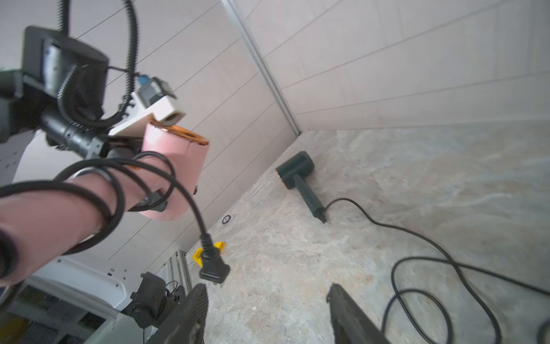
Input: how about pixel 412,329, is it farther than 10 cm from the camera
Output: Yes
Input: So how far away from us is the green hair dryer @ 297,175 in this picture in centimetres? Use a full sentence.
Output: The camera is separated from the green hair dryer @ 297,175 by 59.9 cm.
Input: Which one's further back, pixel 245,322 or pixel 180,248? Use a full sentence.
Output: In terms of distance to the camera, between pixel 245,322 and pixel 180,248 the larger belongs to pixel 180,248.
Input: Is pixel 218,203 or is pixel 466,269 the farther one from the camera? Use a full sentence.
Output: From the camera's viewpoint, the farther of pixel 218,203 and pixel 466,269 is pixel 218,203.
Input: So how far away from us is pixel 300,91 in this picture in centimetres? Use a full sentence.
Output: Seen from the camera, pixel 300,91 lies at a depth of 77.9 cm.
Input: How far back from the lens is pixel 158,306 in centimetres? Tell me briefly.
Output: The depth of pixel 158,306 is 46.1 cm.
